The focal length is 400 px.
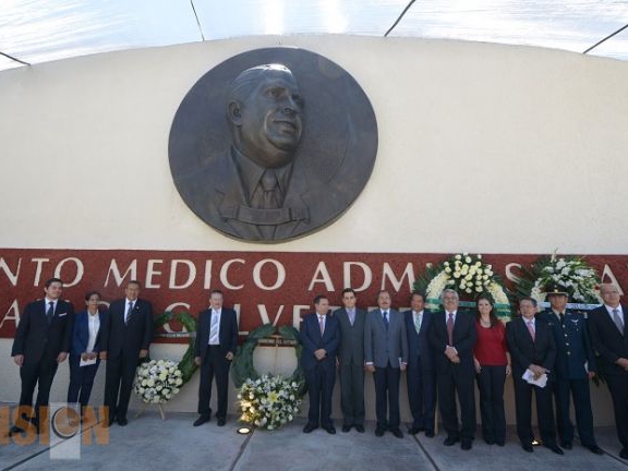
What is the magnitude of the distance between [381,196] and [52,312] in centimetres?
390

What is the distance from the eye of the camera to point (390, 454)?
3.41 metres

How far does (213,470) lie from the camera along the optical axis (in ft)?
9.93

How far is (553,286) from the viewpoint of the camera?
172 inches

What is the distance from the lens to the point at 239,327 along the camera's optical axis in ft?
15.5

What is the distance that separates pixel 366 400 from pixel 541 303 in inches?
86.2

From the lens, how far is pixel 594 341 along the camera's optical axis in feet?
12.5

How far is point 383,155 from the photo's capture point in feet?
17.0

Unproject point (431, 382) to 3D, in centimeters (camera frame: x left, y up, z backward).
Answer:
(-118, -147, -405)

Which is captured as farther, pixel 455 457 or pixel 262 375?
pixel 262 375

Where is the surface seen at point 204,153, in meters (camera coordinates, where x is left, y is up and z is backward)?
(1.40, 1.05, -5.09)

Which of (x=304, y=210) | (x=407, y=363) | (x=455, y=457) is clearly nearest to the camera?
(x=455, y=457)

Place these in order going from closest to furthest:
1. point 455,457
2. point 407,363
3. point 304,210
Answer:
point 455,457
point 407,363
point 304,210

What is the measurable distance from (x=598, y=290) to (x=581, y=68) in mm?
2949

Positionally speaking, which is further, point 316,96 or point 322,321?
point 316,96

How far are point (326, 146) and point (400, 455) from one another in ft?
11.4

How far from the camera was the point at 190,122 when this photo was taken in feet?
17.0

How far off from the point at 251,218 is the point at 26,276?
2.95 meters

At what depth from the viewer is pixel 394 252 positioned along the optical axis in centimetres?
490

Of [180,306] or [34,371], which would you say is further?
[180,306]

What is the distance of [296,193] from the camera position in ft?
16.2

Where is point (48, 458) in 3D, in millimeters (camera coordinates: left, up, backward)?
(2128, -1785, -3170)

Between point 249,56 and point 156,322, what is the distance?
11.9ft
